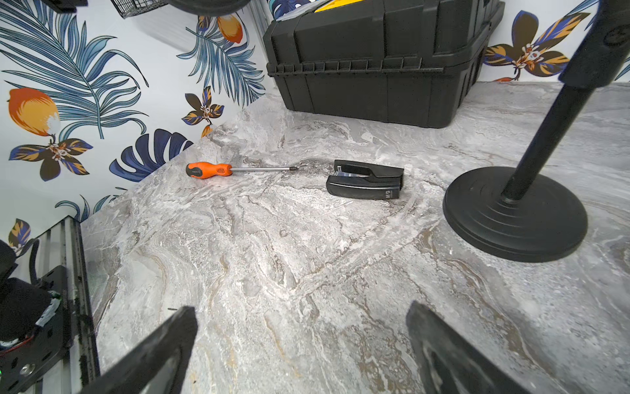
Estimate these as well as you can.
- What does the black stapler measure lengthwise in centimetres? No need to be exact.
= 10
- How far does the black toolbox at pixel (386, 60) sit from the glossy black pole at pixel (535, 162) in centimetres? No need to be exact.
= 24
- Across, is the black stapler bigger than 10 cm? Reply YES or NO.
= NO
